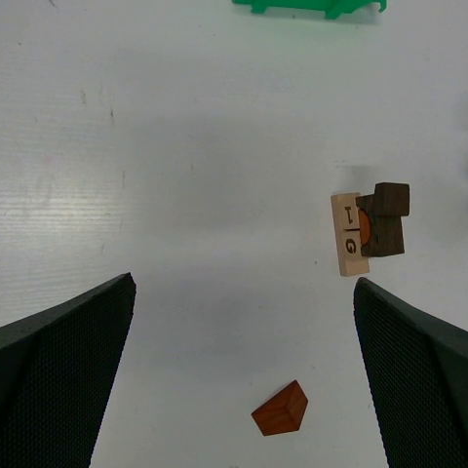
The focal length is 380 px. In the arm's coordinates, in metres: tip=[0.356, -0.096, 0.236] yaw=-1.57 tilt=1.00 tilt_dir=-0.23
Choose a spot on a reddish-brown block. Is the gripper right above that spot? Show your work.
Reddish-brown block: at (281, 414)
Spot straight below the gripper: (171, 271)
Error right in the picture: about 0.108 m
Error up in the picture: about -0.138 m
Picture right, in the arm's axes = (cos(yaw), sin(yaw)) = (cos(-1.57), sin(-1.57)) = (0.001, -1.000)
Picture up, in the arm's axes = (-sin(yaw), cos(yaw)) = (1.000, 0.001)
Move = error right * picture right + error up * picture up = 0.108 * (0.001, -1.000) + (-0.138) * (1.000, 0.001) = (-0.138, -0.108) m
Target = tip + move = (0.356, -0.096) + (-0.138, -0.108) = (0.218, -0.204) m
Distance to move = sqrt((-0.138)^2 + (-0.108)^2) = 0.175 m
Lined up (within 0.02 m)? 0.175 >= 0.02, so no
